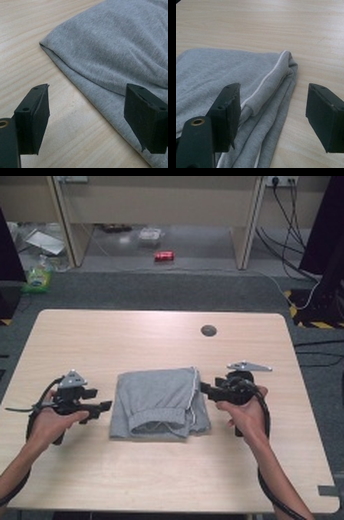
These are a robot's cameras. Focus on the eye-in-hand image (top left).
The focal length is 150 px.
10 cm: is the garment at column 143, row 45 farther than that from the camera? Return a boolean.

true

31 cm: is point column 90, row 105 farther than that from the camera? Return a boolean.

false

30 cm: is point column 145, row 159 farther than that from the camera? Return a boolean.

false

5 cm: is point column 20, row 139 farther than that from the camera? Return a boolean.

true

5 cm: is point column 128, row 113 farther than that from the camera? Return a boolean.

true

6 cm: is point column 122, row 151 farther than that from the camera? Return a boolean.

true

